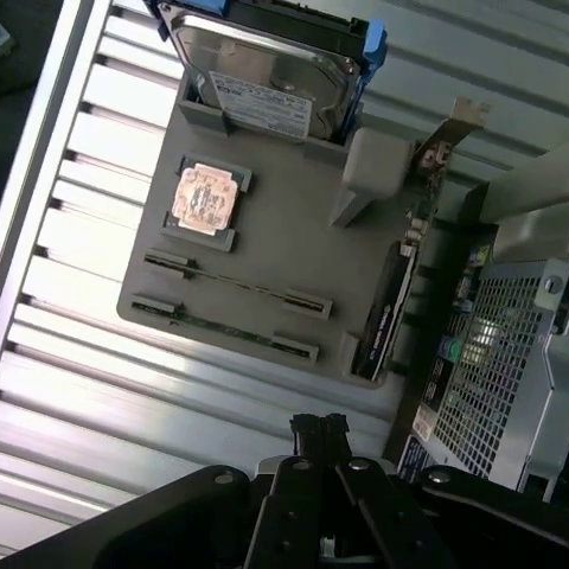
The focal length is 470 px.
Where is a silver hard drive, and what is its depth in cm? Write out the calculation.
Pixel: (276, 85)
Edge pixels: (180, 57), (349, 106)
Size in pixels = sqrt((349 - 180)^2 + (106 - 57)^2) = 176 px
Real size: about 9.9 cm
Distance = focal length * real size / size in pixels = 470 * 9.9 / 176 = 26.4 cm
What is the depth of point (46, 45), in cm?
117.0
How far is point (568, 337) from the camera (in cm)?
22.1
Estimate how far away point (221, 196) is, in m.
0.347
